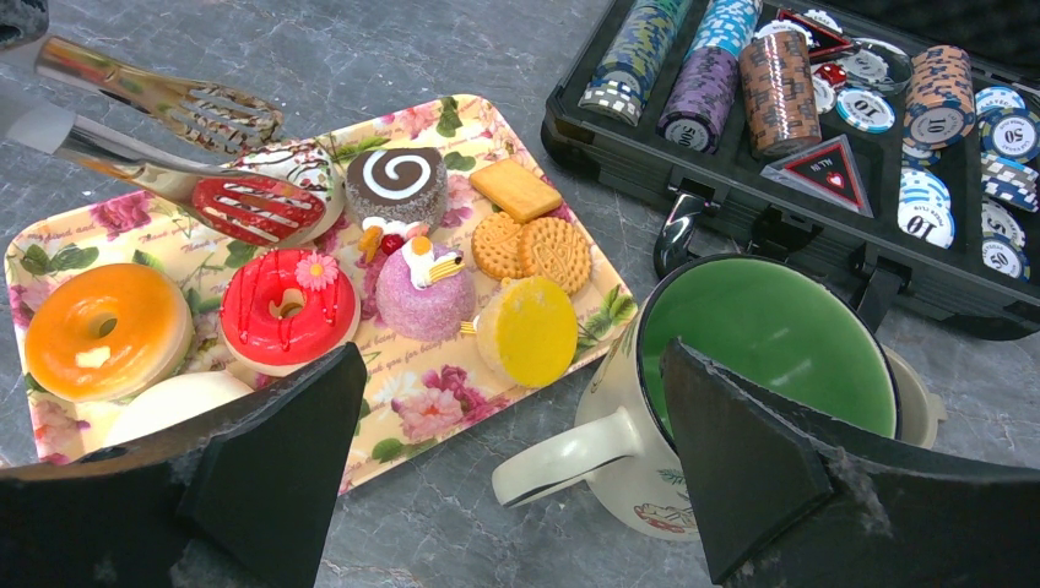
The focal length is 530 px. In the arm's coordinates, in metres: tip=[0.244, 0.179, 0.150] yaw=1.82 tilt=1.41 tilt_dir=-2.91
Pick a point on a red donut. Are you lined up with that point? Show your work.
Red donut: at (315, 309)
Spot straight below the gripper: (482, 465)
Gap right in the picture ≈ -0.087 m
Gap up in the picture ≈ 0.065 m
Picture right, in the arm's axes = (cos(yaw), sin(yaw)) = (cos(1.82), sin(1.82)) = (-0.247, 0.969)
Picture up, in the arm's axes = (-sin(yaw), cos(yaw)) = (-0.969, -0.247)
Move = gap right · picture right + gap up · picture up = -0.087 · (-0.247, 0.969) + 0.065 · (-0.969, -0.247) = (-0.041, -0.100) m
Goal = tip + move = (0.244, 0.179) + (-0.041, -0.100) = (0.203, 0.079) m
Distance to move = √((-0.041)² + (-0.100)²) = 0.108 m
Lined up (within 0.02 m)? 0.108 ≥ 0.02, so no
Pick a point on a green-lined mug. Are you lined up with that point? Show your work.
Green-lined mug: at (759, 317)
Spot straight below the gripper: (482, 465)
Gap right in the picture ≈ 0.121 m
Gap up in the picture ≈ 0.052 m
Picture right, in the arm's axes = (cos(yaw), sin(yaw)) = (cos(1.82), sin(1.82)) = (-0.247, 0.969)
Picture up, in the arm's axes = (-sin(yaw), cos(yaw)) = (-0.969, -0.247)
Move = gap right · picture right + gap up · picture up = 0.121 · (-0.247, 0.969) + 0.052 · (-0.969, -0.247) = (-0.080, 0.104) m
Goal = tip + move = (0.244, 0.179) + (-0.080, 0.104) = (0.164, 0.283) m
Distance to move = √((-0.080)² + 0.104²) = 0.131 m
Lined up (within 0.02 m)? 0.131 ≥ 0.02, so no
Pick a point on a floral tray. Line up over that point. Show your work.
Floral tray: at (434, 392)
Spot straight below the gripper: (482, 465)
Gap right in the picture ≈ -0.027 m
Gap up in the picture ≈ 0.037 m
Picture right, in the arm's axes = (cos(yaw), sin(yaw)) = (cos(1.82), sin(1.82)) = (-0.247, 0.969)
Picture up, in the arm's axes = (-sin(yaw), cos(yaw)) = (-0.969, -0.247)
Move = gap right · picture right + gap up · picture up = -0.027 · (-0.247, 0.969) + 0.037 · (-0.969, -0.247) = (-0.029, -0.035) m
Goal = tip + move = (0.244, 0.179) + (-0.029, -0.035) = (0.215, 0.144) m
Distance to move = √((-0.029)² + (-0.035)²) = 0.045 m
Lined up before moving (within 0.02 m)? 0.045 ≥ 0.02, so no
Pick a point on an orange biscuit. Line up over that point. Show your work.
Orange biscuit: at (514, 189)
Spot straight below the gripper: (482, 465)
Gap right in the picture ≈ 0.014 m
Gap up in the picture ≈ 0.164 m
Picture right, in the arm's axes = (cos(yaw), sin(yaw)) = (cos(1.82), sin(1.82)) = (-0.247, 0.969)
Picture up, in the arm's axes = (-sin(yaw), cos(yaw)) = (-0.969, -0.247)
Move = gap right · picture right + gap up · picture up = 0.014 · (-0.247, 0.969) + 0.164 · (-0.969, -0.247) = (-0.162, -0.027) m
Goal = tip + move = (0.244, 0.179) + (-0.162, -0.027) = (0.082, 0.152) m
Distance to move = √((-0.162)² + (-0.027)²) = 0.164 m
Lined up before moving (within 0.02 m)? 0.164 ≥ 0.02, so no
